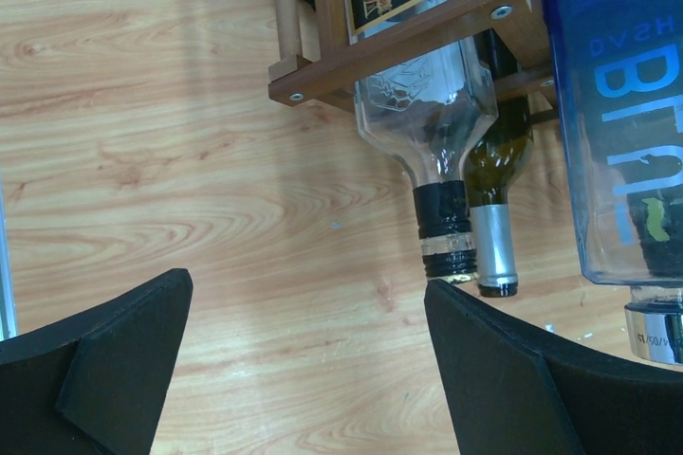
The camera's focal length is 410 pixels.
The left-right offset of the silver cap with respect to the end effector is 13.6 cm right.
